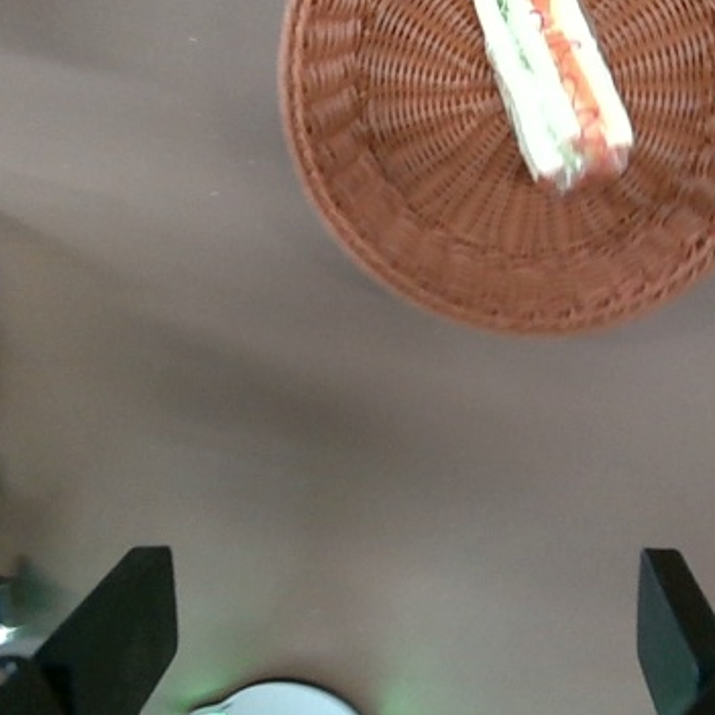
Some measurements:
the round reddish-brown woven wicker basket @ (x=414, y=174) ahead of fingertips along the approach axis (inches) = 14.6
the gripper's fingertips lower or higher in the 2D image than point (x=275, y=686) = higher
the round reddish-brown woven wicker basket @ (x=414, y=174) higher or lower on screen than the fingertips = higher
